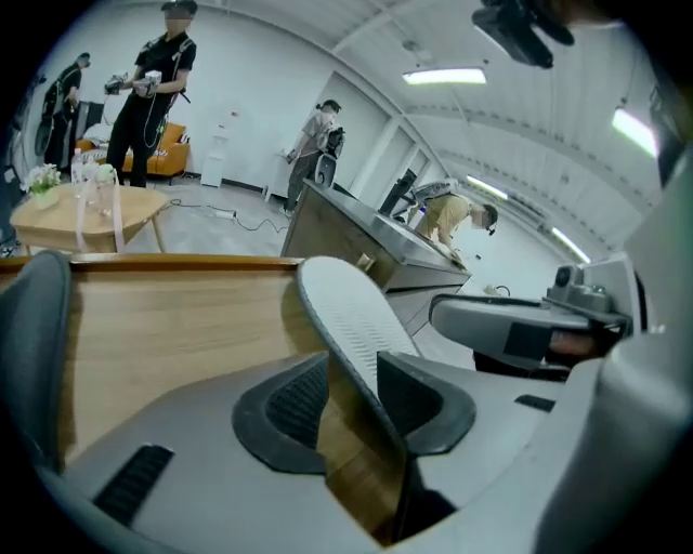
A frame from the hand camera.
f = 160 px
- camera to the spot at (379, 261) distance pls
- 0.269 metres
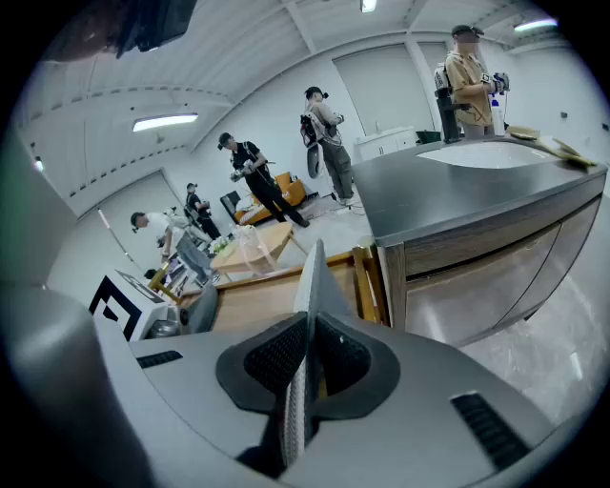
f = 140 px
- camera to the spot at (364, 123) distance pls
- 2.100 metres
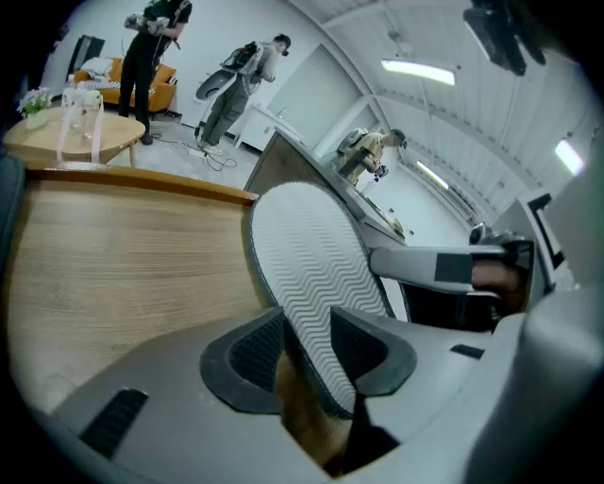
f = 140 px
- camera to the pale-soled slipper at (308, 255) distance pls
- 0.131 metres
